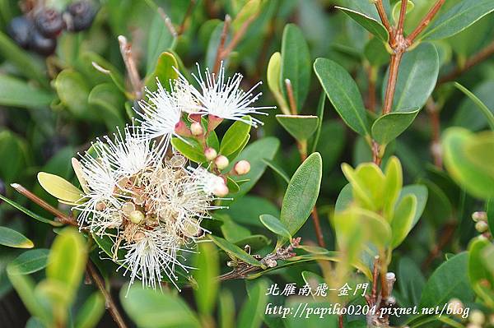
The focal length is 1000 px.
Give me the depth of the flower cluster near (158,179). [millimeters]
Approximately 204 mm.

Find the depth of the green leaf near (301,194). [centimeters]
Approximately 20.3 cm.

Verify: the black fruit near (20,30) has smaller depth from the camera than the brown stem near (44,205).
No.

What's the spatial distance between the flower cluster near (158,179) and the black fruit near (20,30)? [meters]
Approximately 0.075 m.

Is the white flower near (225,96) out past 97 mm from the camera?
Yes.

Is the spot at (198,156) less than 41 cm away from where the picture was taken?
Yes.

